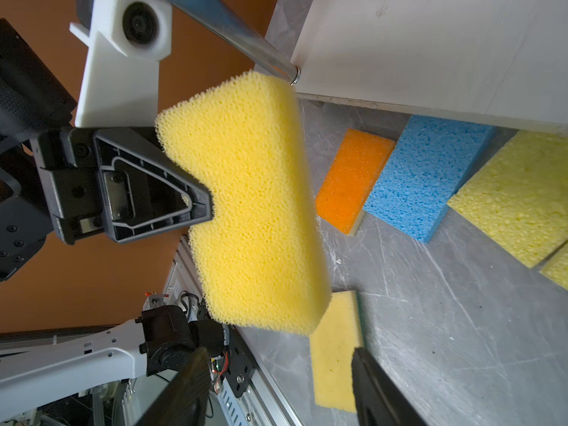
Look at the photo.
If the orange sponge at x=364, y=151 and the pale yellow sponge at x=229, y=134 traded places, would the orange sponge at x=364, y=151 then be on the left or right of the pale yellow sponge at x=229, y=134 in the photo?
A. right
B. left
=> B.
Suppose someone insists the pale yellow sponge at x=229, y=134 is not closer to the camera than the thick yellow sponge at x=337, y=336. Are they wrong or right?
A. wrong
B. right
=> A.
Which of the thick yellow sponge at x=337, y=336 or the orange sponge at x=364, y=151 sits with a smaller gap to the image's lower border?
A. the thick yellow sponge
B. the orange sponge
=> A.
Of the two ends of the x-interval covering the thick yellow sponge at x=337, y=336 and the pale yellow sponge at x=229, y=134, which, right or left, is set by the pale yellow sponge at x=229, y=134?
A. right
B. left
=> B.
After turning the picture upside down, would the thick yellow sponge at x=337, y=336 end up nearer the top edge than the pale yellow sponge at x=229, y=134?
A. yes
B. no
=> A.
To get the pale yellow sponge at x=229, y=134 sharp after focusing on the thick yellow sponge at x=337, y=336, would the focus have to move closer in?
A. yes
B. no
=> A.
